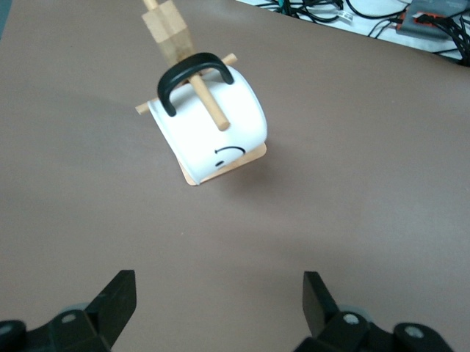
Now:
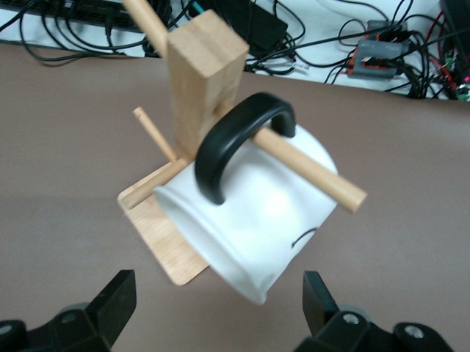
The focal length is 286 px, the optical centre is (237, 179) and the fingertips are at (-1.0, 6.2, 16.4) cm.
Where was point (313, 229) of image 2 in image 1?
[236, 147]
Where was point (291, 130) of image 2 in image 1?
[228, 79]
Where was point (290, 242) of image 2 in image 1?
[213, 149]
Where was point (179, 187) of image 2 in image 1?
[155, 102]
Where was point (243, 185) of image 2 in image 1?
[188, 108]
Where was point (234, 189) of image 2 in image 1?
[183, 109]
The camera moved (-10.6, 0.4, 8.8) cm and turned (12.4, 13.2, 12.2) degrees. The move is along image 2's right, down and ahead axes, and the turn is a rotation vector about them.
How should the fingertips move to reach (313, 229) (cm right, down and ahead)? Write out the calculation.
Match in image 1: (236, 147)
Lens distortion: small
Corrected for the turn = (236, 147) rotated by (-12.4, -13.2, -12.2) degrees = (169, 217)
Disparity in x = 169 - 313 = -144 px
Pixels from centre = 169 - 237 = -68 px
Depth = (focal length × move right - pixels from centre × move ahead) / disparity = (286 × (-10.6) - (-68) × 8.8) / (-144) = (-3031.6 - (-598.4)) / (-144) = -2433.2 / (-144) = 16.9 cm
Right of the camera = (x - centre x) × depth / focal length = (313 - 237) × 16.9 / 286 = 4.5 cm
Down from the camera = (y - centre y) × depth / focal length = (229 - 179) × 16.9 / 286 = 3.0 cm
From the fingertips = (right, down, depth) - fingertips = (4.5, 3.0, 16.9) - (-1.0, 6.2, 16.4) = (5.5, -3.2, 0.5) cm
Between the fingers? no
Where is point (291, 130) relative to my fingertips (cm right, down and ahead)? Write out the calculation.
Match in image 1: (228, 79)
Lens distortion: small
Corrected for the turn = (228, 79) rotated by (-12.4, -13.2, -12.2) degrees = (148, 153)
Disparity in x = 148 - 291 = -143 px
Pixels from centre = 148 - 237 = -89 px
Depth = (focal length × move right - pixels from centre × move ahead) / disparity = (286 × (-10.6) - (-89) × 8.8) / (-143) = (-3031.6 - (-783.2)) / (-143) = -2248.4 / (-143) = 15.7 cm
Right of the camera = (x - centre x) × depth / focal length = (291 - 237) × 15.7 / 286 = 3.0 cm
Down from the camera = (y - centre y) × depth / focal length = (130 - 179) × 15.7 / 286 = -2.7 cm
From the fingertips = (right, down, depth) - fingertips = (3.0, -2.7, 15.7) - (-1.0, 6.2, 16.4) = (4.0, -8.9, -0.7) cm
Between the fingers? no
